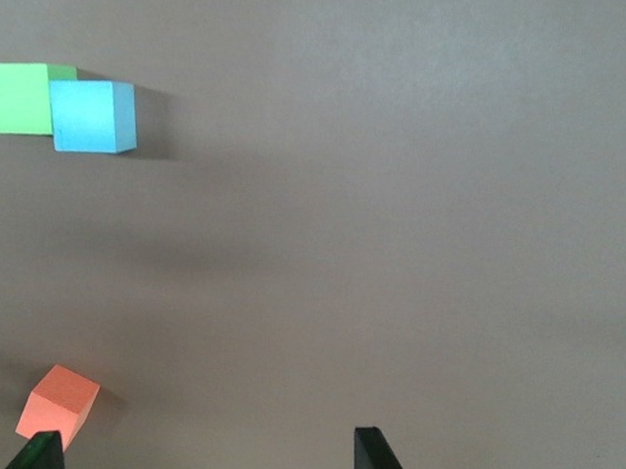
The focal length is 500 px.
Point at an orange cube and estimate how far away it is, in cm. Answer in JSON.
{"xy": [59, 403], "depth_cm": 54.1}
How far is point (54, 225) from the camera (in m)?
0.539
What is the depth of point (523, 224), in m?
0.467
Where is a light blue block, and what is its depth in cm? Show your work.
Position in the image: (93, 111)
Opposite edges: (53, 116), (134, 116)
Size in pixels = 134 - 53 = 81 px
Actual size ≈ 7.5 cm
Distance = focal length * actual size / size in pixels = 500 * 7.5 / 81 = 46.3 cm
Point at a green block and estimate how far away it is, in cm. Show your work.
Position in the image: (17, 87)
Opposite edges: (30, 64), (30, 133)
Size in pixels = 133 - 64 = 69 px
Actual size ≈ 5.9 cm
Distance = focal length * actual size / size in pixels = 500 * 5.9 / 69 = 42.8 cm
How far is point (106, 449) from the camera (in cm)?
62.3
